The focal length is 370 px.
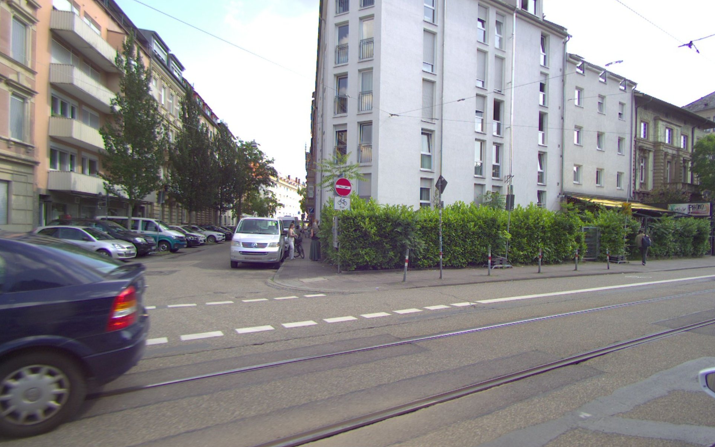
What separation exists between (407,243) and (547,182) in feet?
61.7

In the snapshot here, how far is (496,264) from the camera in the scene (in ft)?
47.7

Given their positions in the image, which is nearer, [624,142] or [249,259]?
[249,259]

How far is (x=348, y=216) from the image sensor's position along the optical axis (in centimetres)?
1190

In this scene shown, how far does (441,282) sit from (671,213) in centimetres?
2432

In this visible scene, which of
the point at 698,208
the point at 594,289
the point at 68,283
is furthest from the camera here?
the point at 698,208

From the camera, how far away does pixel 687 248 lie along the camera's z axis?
24660 mm

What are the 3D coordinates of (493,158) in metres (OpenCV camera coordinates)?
(10.07, -4.61, 27.24)

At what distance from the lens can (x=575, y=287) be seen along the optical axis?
9.45m

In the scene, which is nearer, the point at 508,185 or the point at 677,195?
the point at 508,185

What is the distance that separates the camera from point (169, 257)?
3159mm

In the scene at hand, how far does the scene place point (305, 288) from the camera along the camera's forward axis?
896cm

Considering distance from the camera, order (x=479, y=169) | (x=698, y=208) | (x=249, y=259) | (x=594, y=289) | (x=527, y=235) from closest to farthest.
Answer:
(x=594, y=289) → (x=249, y=259) → (x=527, y=235) → (x=479, y=169) → (x=698, y=208)

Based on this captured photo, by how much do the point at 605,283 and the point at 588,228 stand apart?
36.6 feet

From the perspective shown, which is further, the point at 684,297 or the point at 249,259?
the point at 249,259

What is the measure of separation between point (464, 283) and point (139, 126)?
1894cm

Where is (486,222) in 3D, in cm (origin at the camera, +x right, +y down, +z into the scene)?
(527, -5, 1493)

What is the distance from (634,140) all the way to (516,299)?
35.0 metres

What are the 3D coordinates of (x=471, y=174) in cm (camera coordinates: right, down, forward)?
(709, -293, 2278)

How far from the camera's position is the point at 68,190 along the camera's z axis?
20.7m

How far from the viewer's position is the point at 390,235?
12.6 meters

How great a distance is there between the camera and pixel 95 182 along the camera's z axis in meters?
22.7

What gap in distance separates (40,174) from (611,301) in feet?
83.8
